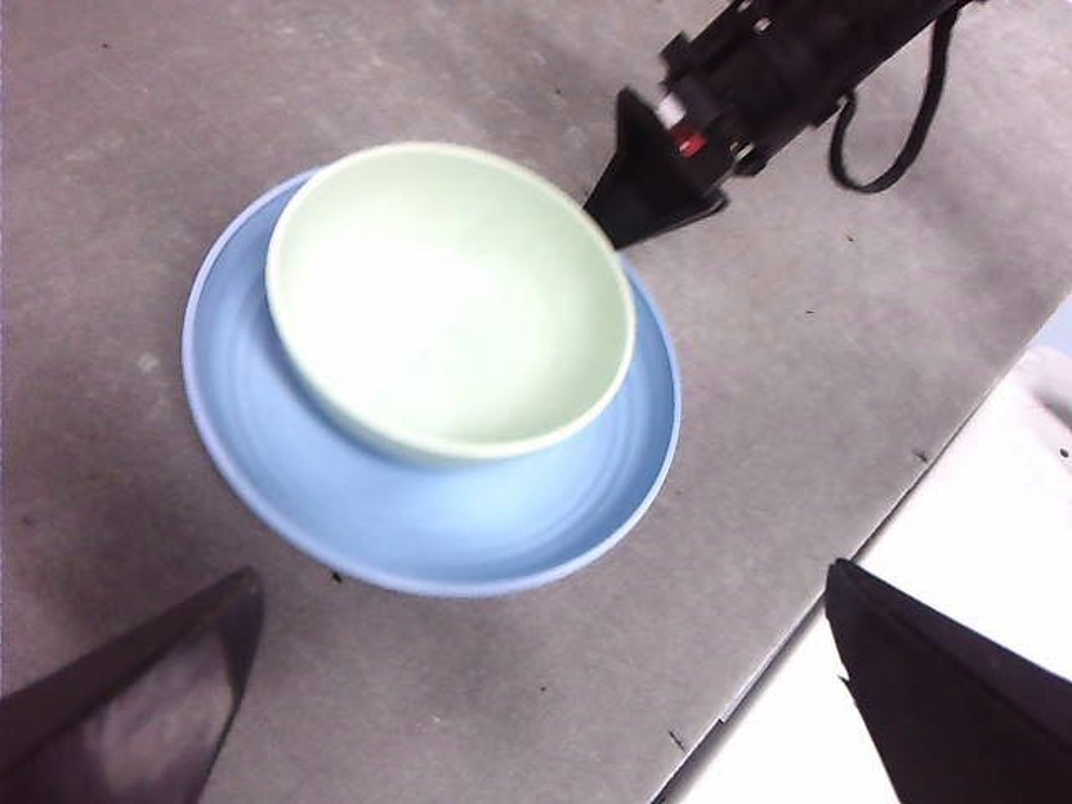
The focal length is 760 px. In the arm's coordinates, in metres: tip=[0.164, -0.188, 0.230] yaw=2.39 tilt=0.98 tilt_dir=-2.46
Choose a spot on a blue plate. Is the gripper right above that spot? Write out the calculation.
Blue plate: pixel (508, 526)
Where the gripper would land: (449, 789)
Offset right in the image ~ 0.015 m
Offset up in the image ~ 0.092 m
Image right, in the arm's axes = (cos(yaw), sin(yaw)) = (cos(2.39), sin(2.39)) = (-0.731, 0.683)
Image up, in the arm's axes = (-sin(yaw), cos(yaw)) = (-0.683, -0.731)
Move = offset right * image right + offset up * image up = 0.015 * (-0.731, 0.683) + 0.092 * (-0.683, -0.731) = (-0.074, -0.057) m
New position = tip + move = (0.164, -0.188) + (-0.074, -0.057) = (0.090, -0.245) m
Distance to move = sqrt((-0.074)**2 + (-0.057)**2) = 0.093 m
Lined up (within 0.02 m)? 0.093 >= 0.02, so no
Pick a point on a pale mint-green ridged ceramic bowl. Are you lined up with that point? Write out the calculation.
Pale mint-green ridged ceramic bowl: pixel (453, 302)
Where the gripper would land: (449, 789)
Offset right in the image ~ -0.016 m
Offset up in the image ~ 0.189 m
Image right, in the arm's axes = (cos(yaw), sin(yaw)) = (cos(2.39), sin(2.39)) = (-0.731, 0.683)
Image up, in the arm's axes = (-sin(yaw), cos(yaw)) = (-0.683, -0.731)
Move = offset right * image right + offset up * image up = -0.016 * (-0.731, 0.683) + 0.189 * (-0.683, -0.731) = (-0.117, -0.149) m
New position = tip + move = (0.164, -0.188) + (-0.117, -0.149) = (0.047, -0.337) m
Distance to move = sqrt((-0.117)**2 + (-0.149)**2) = 0.189 m
Lined up (within 0.02 m)? 0.189 >= 0.02, so no
